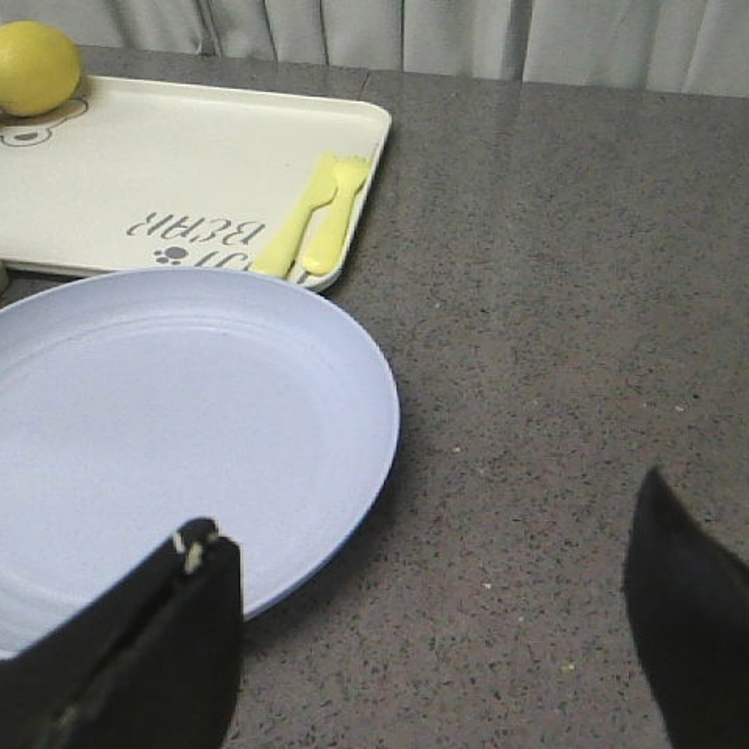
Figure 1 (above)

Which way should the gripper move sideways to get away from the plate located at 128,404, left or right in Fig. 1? right
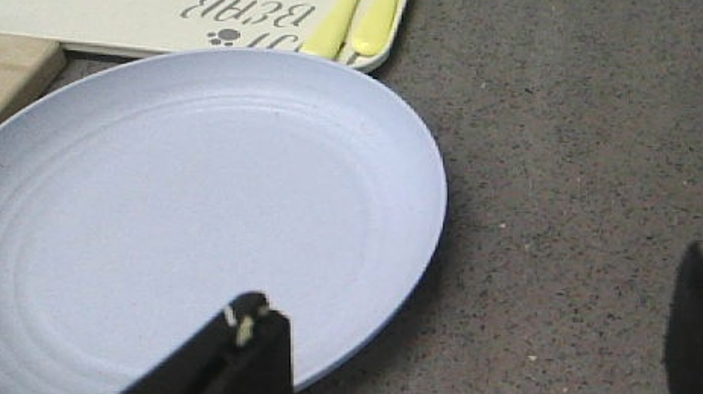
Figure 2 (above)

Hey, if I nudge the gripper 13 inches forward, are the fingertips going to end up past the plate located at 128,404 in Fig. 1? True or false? true
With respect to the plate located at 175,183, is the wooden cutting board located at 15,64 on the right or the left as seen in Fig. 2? left
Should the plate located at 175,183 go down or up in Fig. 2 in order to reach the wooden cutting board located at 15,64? up
